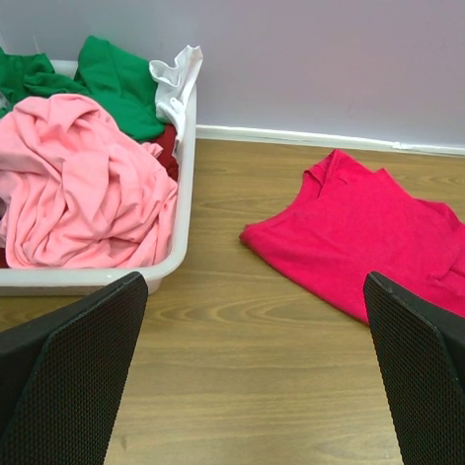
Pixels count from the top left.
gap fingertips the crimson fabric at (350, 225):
421mm.
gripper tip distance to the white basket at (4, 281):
291mm.
